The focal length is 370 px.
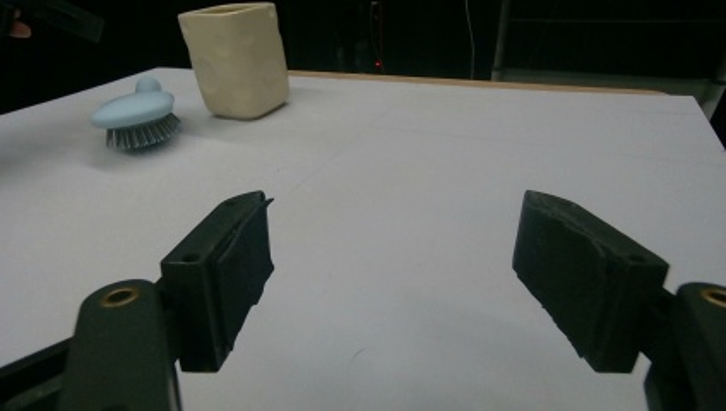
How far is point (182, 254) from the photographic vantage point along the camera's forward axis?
68 mm

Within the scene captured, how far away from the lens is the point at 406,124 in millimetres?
368

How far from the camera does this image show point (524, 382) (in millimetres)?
142

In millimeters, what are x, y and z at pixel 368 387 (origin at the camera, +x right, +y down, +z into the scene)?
(3, 71, 145)

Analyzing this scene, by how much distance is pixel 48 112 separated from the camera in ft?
1.631

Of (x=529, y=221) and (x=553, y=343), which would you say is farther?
(x=553, y=343)

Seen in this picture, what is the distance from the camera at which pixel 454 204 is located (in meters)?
0.245

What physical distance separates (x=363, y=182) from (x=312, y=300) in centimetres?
11.6

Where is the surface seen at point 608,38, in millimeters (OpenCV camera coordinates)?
(892, -604, 1337)

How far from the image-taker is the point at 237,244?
7.6 cm

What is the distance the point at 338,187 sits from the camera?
10.79 inches

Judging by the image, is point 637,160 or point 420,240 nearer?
point 420,240

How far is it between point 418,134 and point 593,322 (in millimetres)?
284

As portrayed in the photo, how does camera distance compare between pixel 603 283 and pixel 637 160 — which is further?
pixel 637 160

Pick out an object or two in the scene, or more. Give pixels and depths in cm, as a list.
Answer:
- brush (134,115): 32.6 cm

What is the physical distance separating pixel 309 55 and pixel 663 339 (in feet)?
6.234

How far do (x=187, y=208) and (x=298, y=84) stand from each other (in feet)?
1.008

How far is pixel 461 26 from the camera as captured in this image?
4.932 feet
